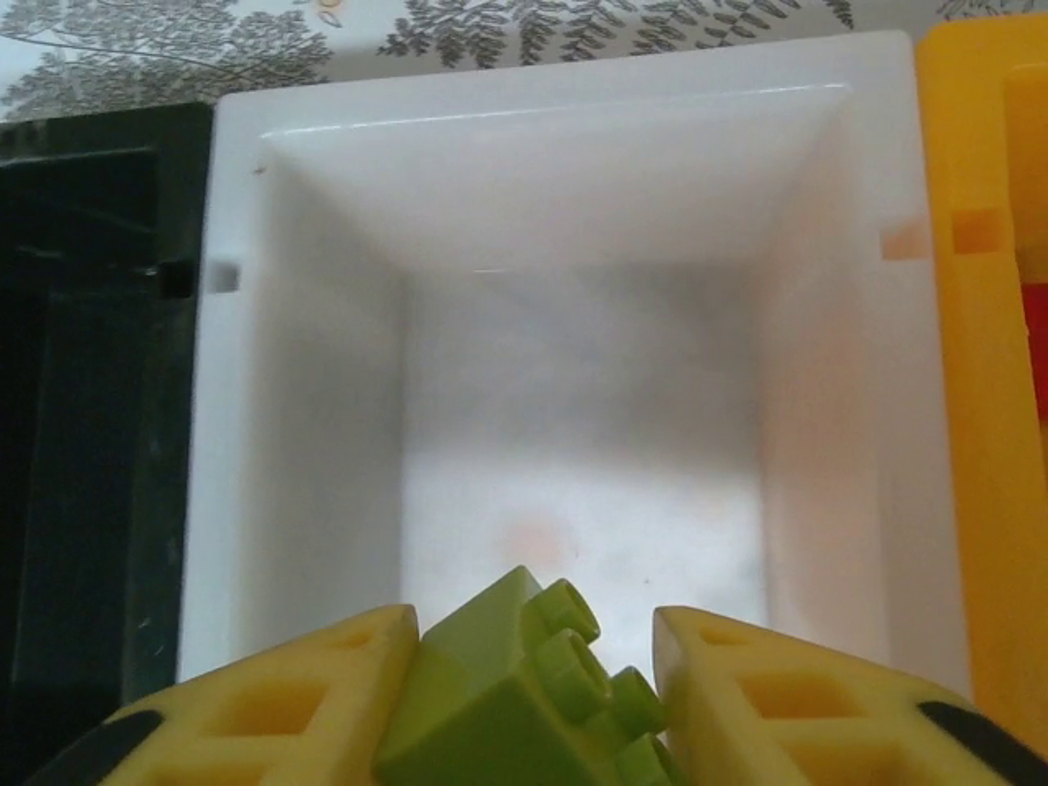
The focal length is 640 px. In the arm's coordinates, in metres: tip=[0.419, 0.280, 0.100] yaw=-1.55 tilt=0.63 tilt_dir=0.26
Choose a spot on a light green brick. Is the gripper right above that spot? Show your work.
Light green brick: at (508, 688)
Where the gripper would land: (536, 636)
Error right in the image ≈ 0.001 m
Error up in the image ≈ -0.001 m
Image right, in the arm's axes = (cos(yaw), sin(yaw)) = (cos(-1.55), sin(-1.55)) = (0.021, -1.000)
Image up, in the arm's axes = (-sin(yaw), cos(yaw)) = (1.000, 0.021)
Move = error right × image right + error up × image up = 0.001 × (0.021, -1.000) + (-0.001) × (1.000, 0.021) = (-0.001, -0.001) m
Target = tip + move = (0.419, 0.280) + (-0.001, -0.001) = (0.418, 0.279) m
Distance to move = √((-0.001)² + (-0.001)²) = 0.001 m
Lined up (within 0.02 m)? 0.001 < 0.02, so yes
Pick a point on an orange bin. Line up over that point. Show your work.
Orange bin: at (983, 410)
Where the gripper would land: (536, 636)
Error right in the image ≈ 0.065 m
Error up in the image ≈ 0.032 m
Image right, in the arm's axes = (cos(yaw), sin(yaw)) = (cos(-1.55), sin(-1.55)) = (0.021, -1.000)
Image up, in the arm's axes = (-sin(yaw), cos(yaw)) = (1.000, 0.021)
Move = error right × image right + error up × image up = 0.065 × (0.021, -1.000) + 0.032 × (1.000, 0.021) = (0.033, -0.064) m
Target = tip + move = (0.419, 0.280) + (0.033, -0.064) = (0.452, 0.216) m
Distance to move = √(0.033² + (-0.064)²) = 0.072 m
Lined up already (within 0.02 m)? 0.072 ≥ 0.02, so no
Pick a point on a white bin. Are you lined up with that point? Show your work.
White bin: at (557, 82)
Where the gripper would land: (536, 636)
Error right in the image ≈ 0.005 m
Error up in the image ≈ 0.089 m
Image right, in the arm's axes = (cos(yaw), sin(yaw)) = (cos(-1.55), sin(-1.55)) = (0.021, -1.000)
Image up, in the arm's axes = (-sin(yaw), cos(yaw)) = (1.000, 0.021)
Move = error right × image right + error up × image up = 0.005 × (0.021, -1.000) + 0.089 × (1.000, 0.021) = (0.089, -0.003) m
Target = tip + move = (0.419, 0.280) + (0.089, -0.003) = (0.508, 0.277) m
Distance to move = √(0.089² + (-0.003)²) = 0.089 m
Lined up (within 0.02 m)? 0.089 ≥ 0.02, so no
